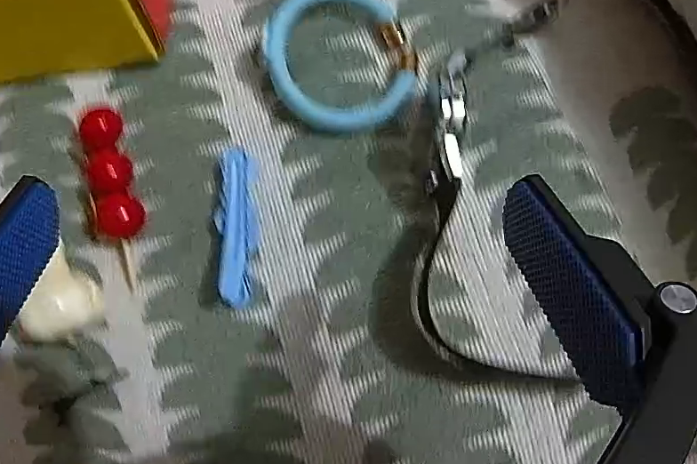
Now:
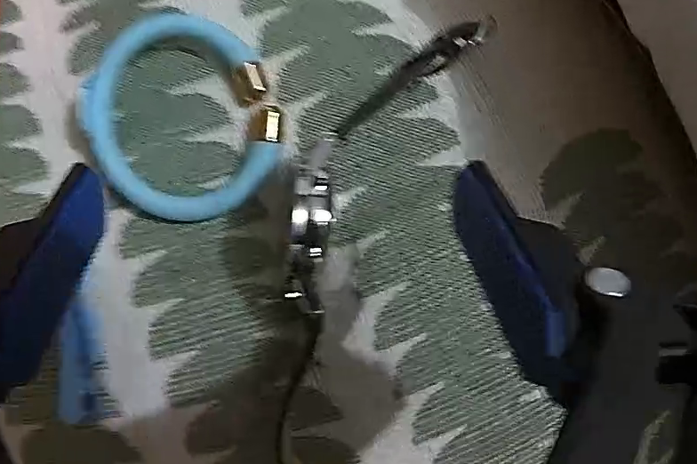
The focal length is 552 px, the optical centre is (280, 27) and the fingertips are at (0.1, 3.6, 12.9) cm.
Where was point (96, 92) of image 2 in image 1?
[273, 36]
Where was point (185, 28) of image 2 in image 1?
out of view
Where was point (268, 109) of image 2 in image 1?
[406, 54]
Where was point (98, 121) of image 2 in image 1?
[275, 56]
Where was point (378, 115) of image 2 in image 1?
[485, 62]
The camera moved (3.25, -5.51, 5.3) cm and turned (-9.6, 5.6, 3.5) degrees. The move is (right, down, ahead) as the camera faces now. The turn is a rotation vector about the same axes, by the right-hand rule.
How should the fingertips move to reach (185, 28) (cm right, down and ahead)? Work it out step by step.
In image 1: out of view, so can't triangulate
Depth ~ 17.8 cm
Right of the camera = (x - centre x) * depth / focal length = (185 - 280) * 17.8 / 552 = -3.1 cm
Down from the camera = (y - centre y) * depth / focal length = (28 - 27) * 17.8 / 552 = 0.0 cm
Offset = (right, down, depth) - fingertips = (-3.1, 0.0, 17.8) - (0.1, 3.6, 12.9) = (-3.2, -3.6, 4.9) cm
Is that point where the fingertips would close? no
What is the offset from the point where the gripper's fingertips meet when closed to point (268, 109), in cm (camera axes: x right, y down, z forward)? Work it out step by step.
In image 1: (406, 54)
Lens distortion: small
Corrected for the turn = (406, 54) rotated by (9.6, -5.6, -3.5) degrees = (349, -45)
Parallax in y = -45 - 109 = -154 px
Pixels from centre = -45 - 27 = -72 px
Depth = (focal length * move down - pixels from centre * move ahead) / parallax = (552 * (-5.51) - (-72) * 5.3) / (-154) = (-3041.52 - (-381.6)) / (-154) = -2659.92 / (-154) = 17.3 cm
Right of the camera = (x - centre x) * depth / focal length = (268 - 280) * 17.3 / 552 = -0.4 cm
Down from the camera = (y - centre y) * depth / focal length = (109 - 27) * 17.3 / 552 = 2.6 cm
Offset = (right, down, depth) - fingertips = (-0.4, 2.6, 17.3) - (0.1, 3.6, 12.9) = (-0.5, -1.0, 4.4) cm
Is that point where the fingertips would close? no
